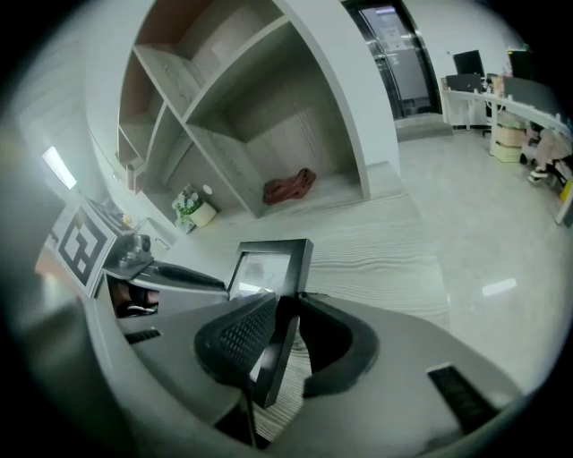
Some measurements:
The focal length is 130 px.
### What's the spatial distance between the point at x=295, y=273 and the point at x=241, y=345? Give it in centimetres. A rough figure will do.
7 centimeters

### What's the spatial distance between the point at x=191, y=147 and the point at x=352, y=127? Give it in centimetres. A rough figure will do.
52 centimeters

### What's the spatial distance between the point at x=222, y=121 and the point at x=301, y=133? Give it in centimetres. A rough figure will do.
20 centimeters

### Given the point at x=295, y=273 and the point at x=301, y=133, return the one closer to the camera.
the point at x=295, y=273

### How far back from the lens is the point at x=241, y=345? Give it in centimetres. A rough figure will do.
6 centimeters

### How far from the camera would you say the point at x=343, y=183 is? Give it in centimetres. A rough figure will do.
27 centimeters

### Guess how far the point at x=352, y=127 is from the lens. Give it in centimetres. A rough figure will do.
14 centimeters

